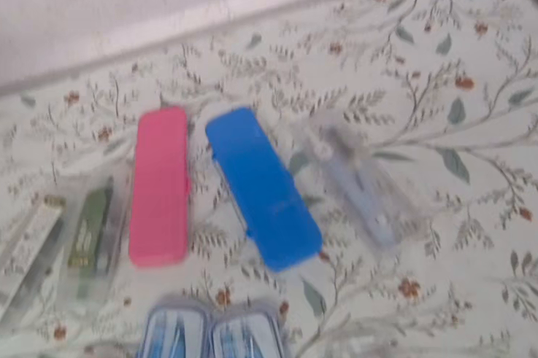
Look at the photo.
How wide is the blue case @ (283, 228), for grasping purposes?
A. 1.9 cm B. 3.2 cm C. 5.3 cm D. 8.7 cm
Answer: C
